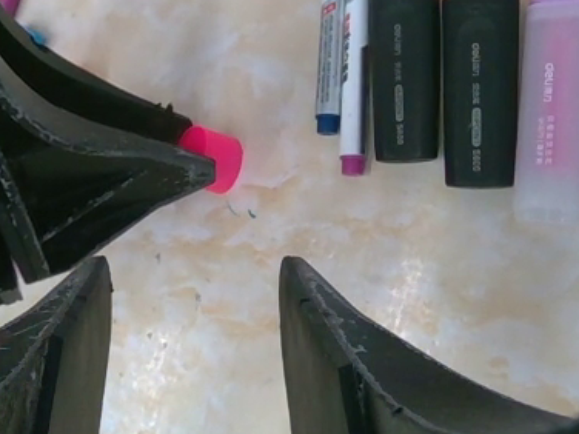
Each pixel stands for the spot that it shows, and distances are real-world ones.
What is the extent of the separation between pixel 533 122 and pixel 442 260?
6.1 centimetres

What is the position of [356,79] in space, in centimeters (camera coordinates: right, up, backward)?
(2.7, 5.7, -27.5)

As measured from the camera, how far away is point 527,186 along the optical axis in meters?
0.244

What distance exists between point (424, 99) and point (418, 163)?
2.6cm

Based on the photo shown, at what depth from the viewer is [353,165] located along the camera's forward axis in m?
0.274

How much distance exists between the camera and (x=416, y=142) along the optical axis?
0.261m

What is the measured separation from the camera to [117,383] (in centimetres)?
32.3

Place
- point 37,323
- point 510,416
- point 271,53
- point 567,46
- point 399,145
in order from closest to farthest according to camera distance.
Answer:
1. point 510,416
2. point 37,323
3. point 567,46
4. point 399,145
5. point 271,53

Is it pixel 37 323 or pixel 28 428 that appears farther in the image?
pixel 37 323

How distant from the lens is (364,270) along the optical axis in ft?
0.909

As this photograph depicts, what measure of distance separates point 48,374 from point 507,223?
8.11 inches

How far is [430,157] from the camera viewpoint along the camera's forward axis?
26.2 centimetres

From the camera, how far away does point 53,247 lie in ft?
0.782

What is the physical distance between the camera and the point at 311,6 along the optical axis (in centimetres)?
29.7

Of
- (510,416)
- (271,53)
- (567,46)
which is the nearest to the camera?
(510,416)

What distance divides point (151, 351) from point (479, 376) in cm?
14.7

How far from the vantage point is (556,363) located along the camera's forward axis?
24.6 cm

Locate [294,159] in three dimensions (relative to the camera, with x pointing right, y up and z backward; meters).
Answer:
(0.002, 0.026, -0.295)

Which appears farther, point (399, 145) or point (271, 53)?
point (271, 53)

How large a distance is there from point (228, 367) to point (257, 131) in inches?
4.18

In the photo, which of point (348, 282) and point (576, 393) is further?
point (348, 282)

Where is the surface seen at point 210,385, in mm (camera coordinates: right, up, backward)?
(-36, -75, -301)

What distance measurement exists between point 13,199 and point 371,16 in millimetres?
159
